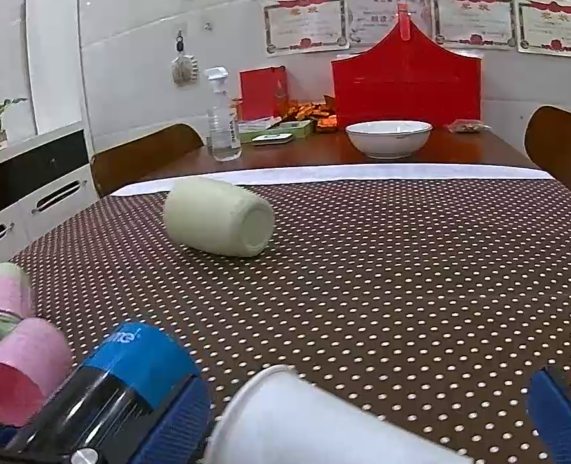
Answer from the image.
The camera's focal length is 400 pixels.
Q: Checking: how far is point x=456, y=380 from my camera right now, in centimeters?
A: 21.4 centimeters
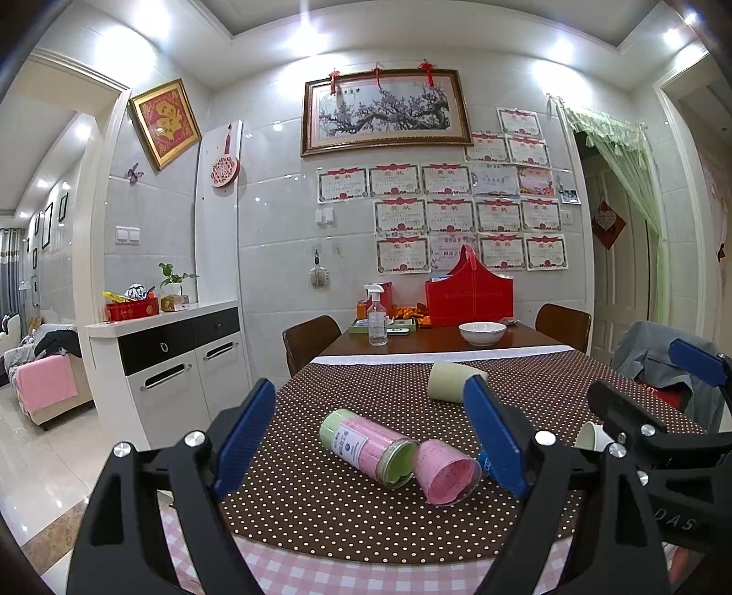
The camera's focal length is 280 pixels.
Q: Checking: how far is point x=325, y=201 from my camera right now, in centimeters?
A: 146.5 centimeters
